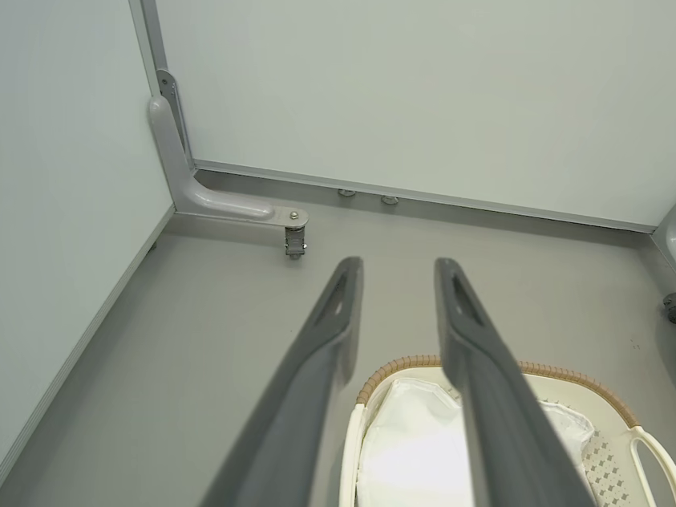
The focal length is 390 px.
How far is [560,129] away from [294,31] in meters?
0.476

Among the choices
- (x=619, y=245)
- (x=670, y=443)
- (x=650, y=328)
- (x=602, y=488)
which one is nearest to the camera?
(x=602, y=488)

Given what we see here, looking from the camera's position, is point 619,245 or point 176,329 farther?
point 619,245

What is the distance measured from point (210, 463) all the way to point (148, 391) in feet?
0.457

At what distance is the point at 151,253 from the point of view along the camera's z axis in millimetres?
742

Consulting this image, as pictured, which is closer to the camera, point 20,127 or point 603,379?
point 20,127

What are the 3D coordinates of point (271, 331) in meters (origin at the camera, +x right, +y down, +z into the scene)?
(-0.103, 0.124, 0.625)

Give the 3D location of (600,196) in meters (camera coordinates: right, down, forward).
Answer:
(0.528, -0.118, 0.726)

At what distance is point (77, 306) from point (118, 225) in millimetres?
122

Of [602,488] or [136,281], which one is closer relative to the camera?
[602,488]

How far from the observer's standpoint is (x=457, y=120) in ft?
2.226

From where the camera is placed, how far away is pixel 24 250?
0.398 meters

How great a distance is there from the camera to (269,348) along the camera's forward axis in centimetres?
60.3

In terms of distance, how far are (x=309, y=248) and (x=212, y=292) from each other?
0.198 m

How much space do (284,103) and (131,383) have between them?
19.92 inches

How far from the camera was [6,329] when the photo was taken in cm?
38.1

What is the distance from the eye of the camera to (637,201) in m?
0.722

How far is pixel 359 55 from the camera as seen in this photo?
635 millimetres

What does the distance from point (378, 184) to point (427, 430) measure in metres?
0.496

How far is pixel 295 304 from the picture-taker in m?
0.669

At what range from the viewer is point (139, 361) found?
0.579 meters

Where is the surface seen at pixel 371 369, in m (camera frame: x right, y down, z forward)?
(0.051, 0.175, 0.577)

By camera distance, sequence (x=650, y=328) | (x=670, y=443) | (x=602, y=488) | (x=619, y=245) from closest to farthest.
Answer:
(x=602, y=488), (x=670, y=443), (x=650, y=328), (x=619, y=245)
